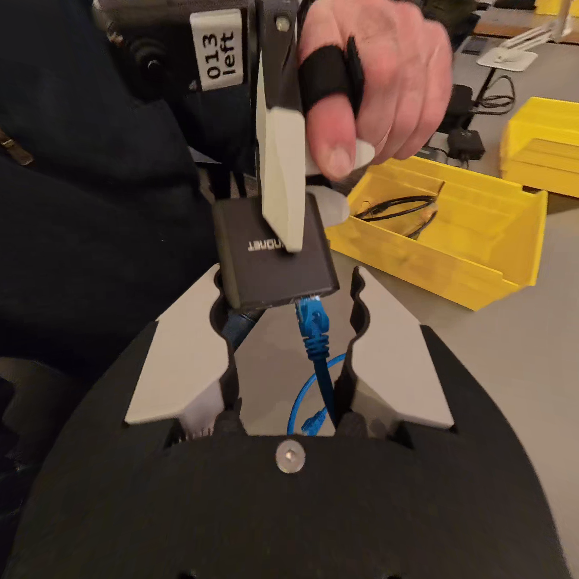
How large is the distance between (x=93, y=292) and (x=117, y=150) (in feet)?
0.50

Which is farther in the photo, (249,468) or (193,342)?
(193,342)

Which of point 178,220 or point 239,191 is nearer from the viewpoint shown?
point 178,220

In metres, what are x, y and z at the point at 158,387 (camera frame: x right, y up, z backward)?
(-0.036, -0.027, -0.067)

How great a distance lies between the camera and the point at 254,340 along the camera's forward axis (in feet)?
1.26

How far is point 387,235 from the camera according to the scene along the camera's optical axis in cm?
36.4

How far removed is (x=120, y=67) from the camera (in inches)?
5.41

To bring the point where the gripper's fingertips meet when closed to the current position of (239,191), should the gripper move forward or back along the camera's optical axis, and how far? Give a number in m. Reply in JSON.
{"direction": "forward", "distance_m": 0.714}

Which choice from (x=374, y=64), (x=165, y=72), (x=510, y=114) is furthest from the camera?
(x=510, y=114)

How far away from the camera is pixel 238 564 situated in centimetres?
3.7

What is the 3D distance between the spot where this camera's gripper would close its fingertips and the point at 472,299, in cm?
36.1

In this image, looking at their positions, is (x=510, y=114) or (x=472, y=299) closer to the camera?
(x=472, y=299)

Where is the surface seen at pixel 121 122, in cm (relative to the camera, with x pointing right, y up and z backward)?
(-17.6, 17.5, -25.5)

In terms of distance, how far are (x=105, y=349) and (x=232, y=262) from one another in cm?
27.9

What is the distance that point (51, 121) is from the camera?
21.7 centimetres

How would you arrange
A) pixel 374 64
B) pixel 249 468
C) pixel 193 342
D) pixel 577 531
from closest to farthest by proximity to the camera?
pixel 249 468 → pixel 193 342 → pixel 374 64 → pixel 577 531

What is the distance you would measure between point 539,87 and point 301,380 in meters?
1.28

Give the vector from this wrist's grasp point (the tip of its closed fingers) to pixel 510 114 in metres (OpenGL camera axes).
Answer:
(0.679, 0.523, -0.594)

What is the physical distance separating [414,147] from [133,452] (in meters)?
0.20

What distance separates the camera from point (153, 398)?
64 millimetres

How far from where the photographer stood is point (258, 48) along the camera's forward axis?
0.396ft

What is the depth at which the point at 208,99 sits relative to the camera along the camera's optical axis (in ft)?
1.09

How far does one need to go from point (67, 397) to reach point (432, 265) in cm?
50.5

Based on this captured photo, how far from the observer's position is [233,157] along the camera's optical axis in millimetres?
417

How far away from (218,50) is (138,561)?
0.22m

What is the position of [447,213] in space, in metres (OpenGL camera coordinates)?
(0.317, 0.153, -0.486)

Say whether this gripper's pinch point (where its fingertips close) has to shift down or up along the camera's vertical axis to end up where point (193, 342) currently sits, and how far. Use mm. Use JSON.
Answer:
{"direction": "down", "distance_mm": 32}
